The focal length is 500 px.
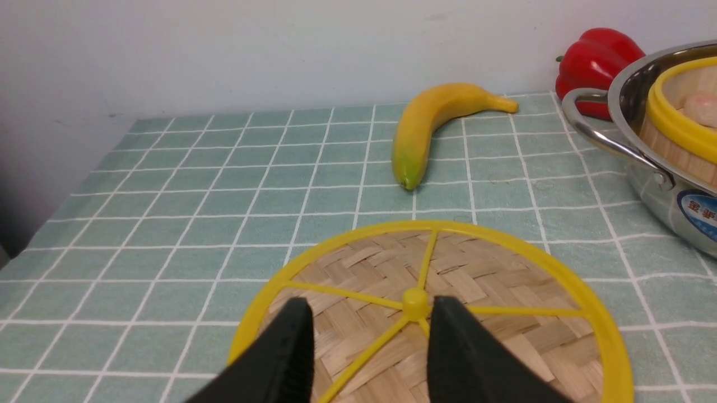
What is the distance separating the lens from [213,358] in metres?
0.31

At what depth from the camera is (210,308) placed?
34.2 cm

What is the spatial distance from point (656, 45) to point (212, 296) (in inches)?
19.82

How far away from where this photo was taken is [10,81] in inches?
23.53

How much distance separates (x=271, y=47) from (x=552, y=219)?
1.140ft

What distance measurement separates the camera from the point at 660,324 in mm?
295

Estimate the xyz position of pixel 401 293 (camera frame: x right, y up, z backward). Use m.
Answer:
(0.025, -0.053, -0.311)

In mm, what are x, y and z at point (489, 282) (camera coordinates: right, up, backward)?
(79, -46, -309)

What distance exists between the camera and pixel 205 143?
0.55m

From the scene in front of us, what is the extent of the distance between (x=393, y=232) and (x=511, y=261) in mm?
83

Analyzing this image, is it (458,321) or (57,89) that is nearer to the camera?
(458,321)

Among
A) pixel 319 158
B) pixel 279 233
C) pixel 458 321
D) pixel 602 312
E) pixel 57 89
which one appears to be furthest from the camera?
pixel 57 89

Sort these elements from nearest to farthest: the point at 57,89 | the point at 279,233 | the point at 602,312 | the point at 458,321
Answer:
the point at 458,321 < the point at 602,312 < the point at 279,233 < the point at 57,89

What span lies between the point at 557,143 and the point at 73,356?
421 mm

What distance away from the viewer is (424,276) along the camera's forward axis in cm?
31.7

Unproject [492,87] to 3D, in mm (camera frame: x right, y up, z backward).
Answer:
(148, 135, -567)

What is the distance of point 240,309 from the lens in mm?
338

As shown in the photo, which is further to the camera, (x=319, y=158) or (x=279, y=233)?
(x=319, y=158)

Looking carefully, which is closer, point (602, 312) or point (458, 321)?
point (458, 321)

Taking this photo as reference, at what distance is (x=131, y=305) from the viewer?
0.35m

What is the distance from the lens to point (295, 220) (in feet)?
1.36

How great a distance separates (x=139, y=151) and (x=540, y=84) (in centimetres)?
44.4

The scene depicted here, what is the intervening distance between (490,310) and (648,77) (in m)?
0.26
